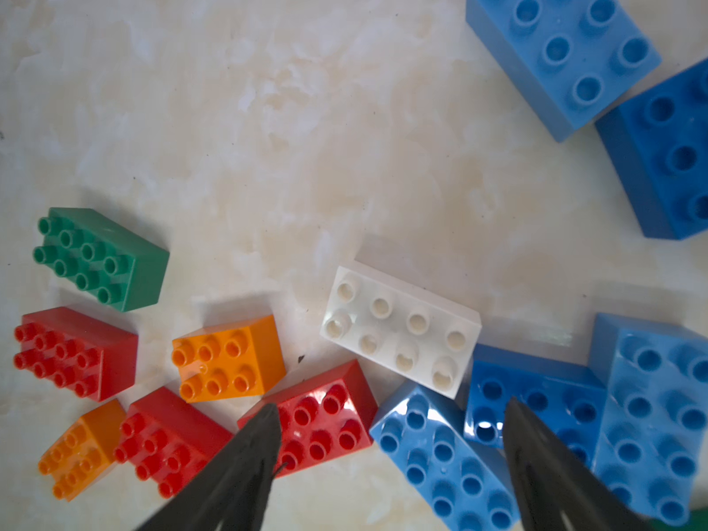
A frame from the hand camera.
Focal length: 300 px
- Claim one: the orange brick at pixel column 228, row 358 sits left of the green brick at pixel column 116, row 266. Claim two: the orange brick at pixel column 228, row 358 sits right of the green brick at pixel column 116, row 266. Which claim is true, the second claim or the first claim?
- the second claim
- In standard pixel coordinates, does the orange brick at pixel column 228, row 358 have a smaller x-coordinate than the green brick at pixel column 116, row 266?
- no
